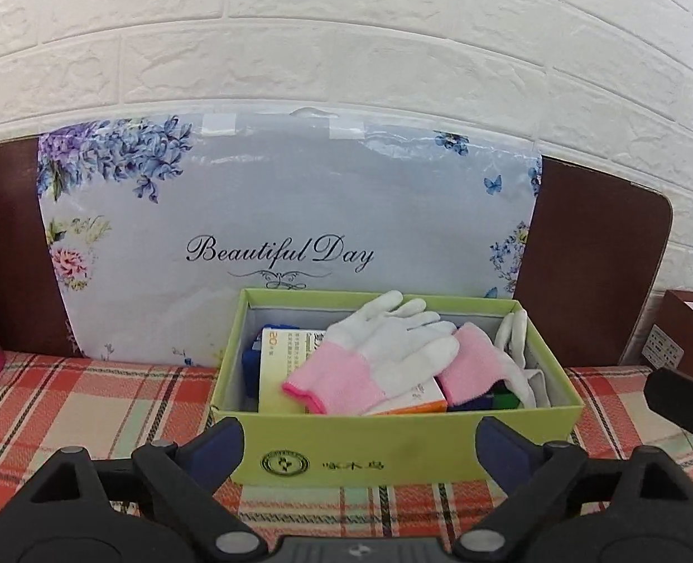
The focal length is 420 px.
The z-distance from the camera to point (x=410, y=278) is 399 mm.
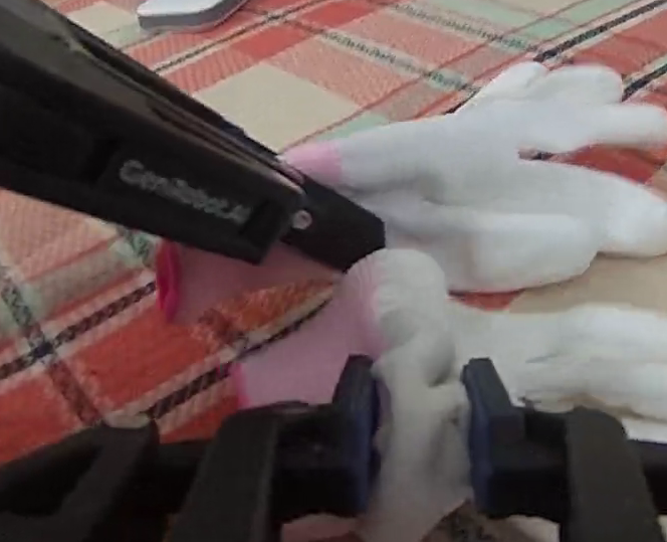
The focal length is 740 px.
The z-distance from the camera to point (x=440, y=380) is 135 mm.
